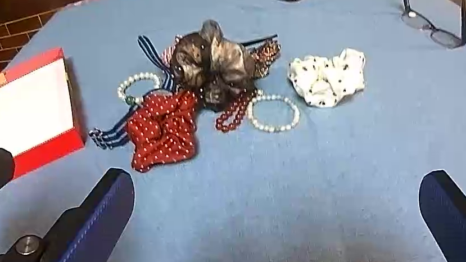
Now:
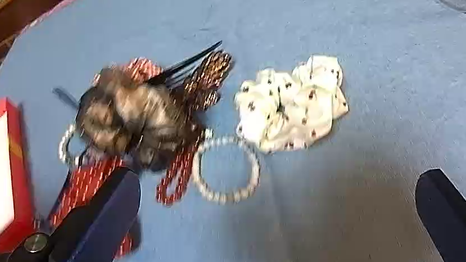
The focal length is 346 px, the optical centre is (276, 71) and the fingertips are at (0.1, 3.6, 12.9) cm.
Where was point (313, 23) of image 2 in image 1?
[340, 40]
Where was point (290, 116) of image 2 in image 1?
[329, 79]
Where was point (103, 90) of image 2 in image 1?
[200, 36]
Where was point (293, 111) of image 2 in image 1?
[331, 76]
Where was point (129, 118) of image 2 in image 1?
[216, 59]
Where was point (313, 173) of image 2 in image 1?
[339, 119]
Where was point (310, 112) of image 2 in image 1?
[344, 77]
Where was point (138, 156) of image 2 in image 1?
[205, 96]
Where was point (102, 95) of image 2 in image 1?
[197, 39]
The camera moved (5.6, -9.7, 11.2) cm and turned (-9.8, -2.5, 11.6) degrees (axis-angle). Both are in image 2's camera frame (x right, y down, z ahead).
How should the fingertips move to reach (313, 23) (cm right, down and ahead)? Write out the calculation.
In image 1: (340, 40)
Lens distortion: small
With the camera's turn undone = (340, 40) rotated by (9.8, 2.5, -11.6) degrees = (344, -36)
Parallax in y = -36 - 23 = -59 px
Pixels from centre = -36 - 71 = -107 px
Depth = (focal length · move down - pixels from centre · move ahead) / parallax = (346 · (-9.7) - (-107) · 11.2) / (-59) = (-3356.2 - (-1198.4)) / (-59) = -2157.8 / (-59) = 36.6 cm
Right of the camera = (x - centre x) · depth / focal length = (313 - 276) · 36.6 / 346 = 3.9 cm
Down from the camera = (y - centre y) · depth / focal length = (23 - 71) · 36.6 / 346 = -5.1 cm
Offset = (right, down, depth) - fingertips = (3.9, -5.1, 36.6) - (0.1, 3.6, 12.9) = (3.8, -8.7, 23.7) cm
Between the fingers? no
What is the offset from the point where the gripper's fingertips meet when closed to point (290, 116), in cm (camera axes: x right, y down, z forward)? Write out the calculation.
In image 1: (329, 79)
Lens distortion: small
With the camera's turn undone = (329, 79) rotated by (9.8, 2.5, -11.6) degrees = (340, 7)
Parallax in y = 7 - 116 = -109 px
Pixels from centre = 7 - 71 = -64 px
Depth = (focal length · move down - pixels from centre · move ahead) / parallax = (346 · (-9.7) - (-64) · 11.2) / (-109) = (-3356.2 - (-716.8)) / (-109) = -2639.4 / (-109) = 24.2 cm
Right of the camera = (x - centre x) · depth / focal length = (290 - 276) · 24.2 / 346 = 1.0 cm
Down from the camera = (y - centre y) · depth / focal length = (116 - 71) · 24.2 / 346 = 3.1 cm
Offset = (right, down, depth) - fingertips = (1.0, 3.1, 24.2) - (0.1, 3.6, 12.9) = (0.9, -0.5, 11.3) cm
Between the fingers? no
